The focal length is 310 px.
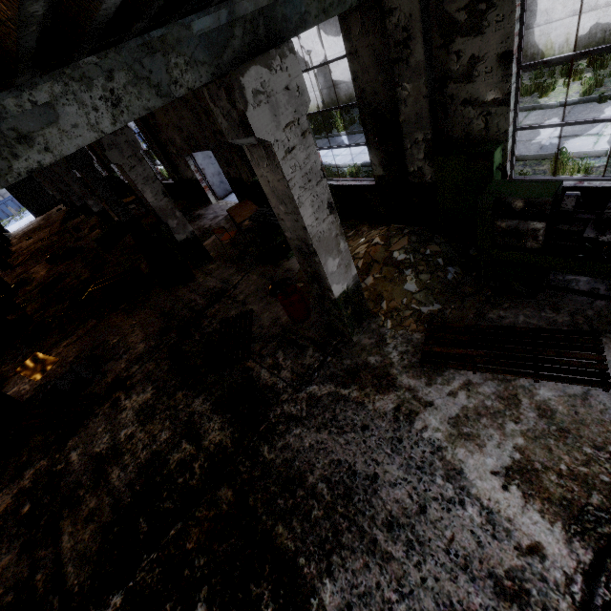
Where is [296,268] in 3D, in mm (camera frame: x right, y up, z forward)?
(-220, 892, 7414)

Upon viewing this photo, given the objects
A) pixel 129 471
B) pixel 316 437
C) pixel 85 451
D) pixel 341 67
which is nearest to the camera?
pixel 316 437

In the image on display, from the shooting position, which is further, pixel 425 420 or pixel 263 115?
pixel 425 420

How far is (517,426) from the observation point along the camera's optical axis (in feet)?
11.3

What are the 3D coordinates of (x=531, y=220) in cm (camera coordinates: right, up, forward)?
(283, 107, 384)

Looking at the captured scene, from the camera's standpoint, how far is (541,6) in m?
10.1

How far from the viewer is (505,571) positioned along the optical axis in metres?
2.71

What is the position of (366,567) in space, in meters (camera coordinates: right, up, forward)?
(0.61, -2.63, 3.07)

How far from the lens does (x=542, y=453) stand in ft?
10.5

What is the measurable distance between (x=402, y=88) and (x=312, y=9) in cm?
232

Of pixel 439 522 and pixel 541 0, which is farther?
pixel 541 0

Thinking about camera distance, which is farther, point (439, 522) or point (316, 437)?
point (316, 437)

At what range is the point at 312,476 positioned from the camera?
12.7 feet

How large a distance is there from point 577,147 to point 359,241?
17.7 ft

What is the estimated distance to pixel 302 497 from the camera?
3.74 meters

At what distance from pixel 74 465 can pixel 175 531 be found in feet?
9.34

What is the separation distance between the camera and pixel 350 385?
4.60 meters

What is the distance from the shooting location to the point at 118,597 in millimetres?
3699

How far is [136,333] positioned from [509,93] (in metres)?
8.96

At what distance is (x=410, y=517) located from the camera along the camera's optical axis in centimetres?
322

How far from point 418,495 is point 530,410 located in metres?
1.61

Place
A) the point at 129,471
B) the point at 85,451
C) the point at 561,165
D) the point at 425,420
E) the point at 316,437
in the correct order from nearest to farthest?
the point at 425,420
the point at 316,437
the point at 129,471
the point at 85,451
the point at 561,165

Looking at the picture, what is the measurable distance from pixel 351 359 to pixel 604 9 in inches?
537
